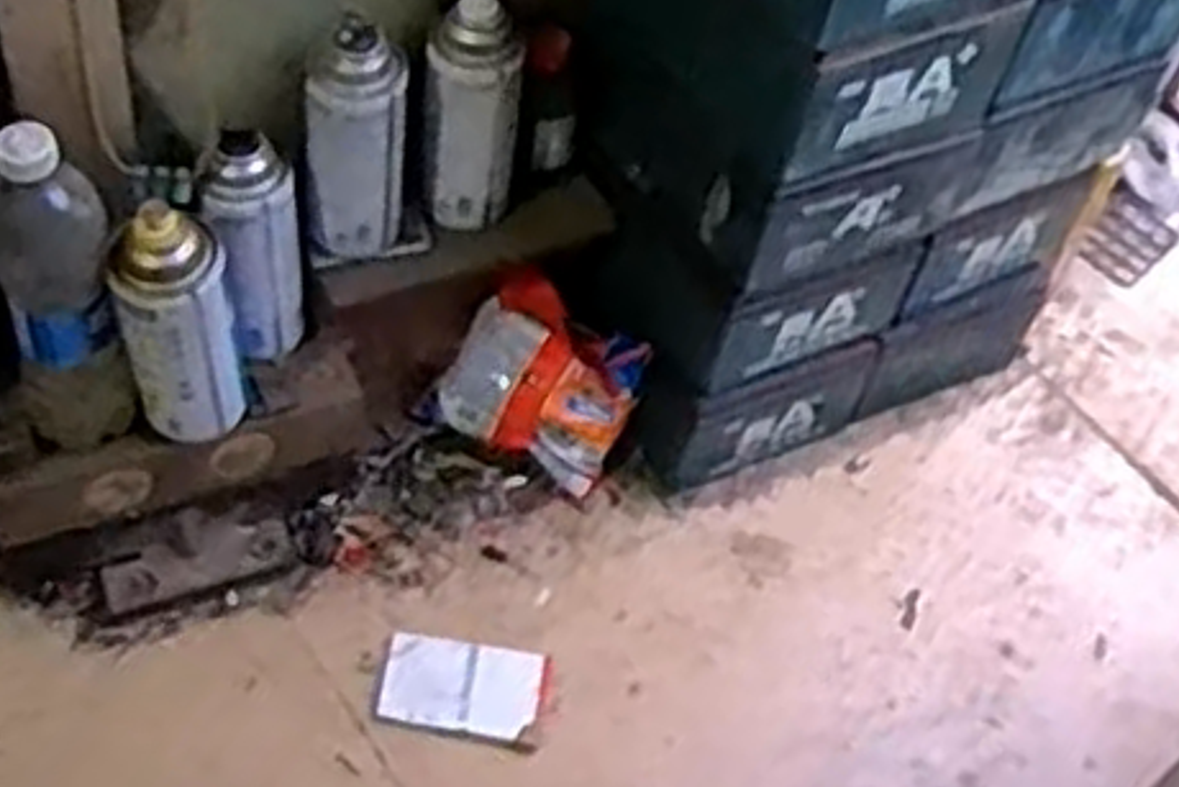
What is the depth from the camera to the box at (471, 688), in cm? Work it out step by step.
Opposite edges: (381, 672), (542, 702)
Actual span parallel to the image plane ~ 10.4 cm
Apparent span = sqrt((542 - 381)**2 + (702 - 672)**2) = 164 px
Focal length ~ 1570 px
Depth = focal length * actual span / apparent span = 1570 * 10.4 / 164 = 99.6 cm
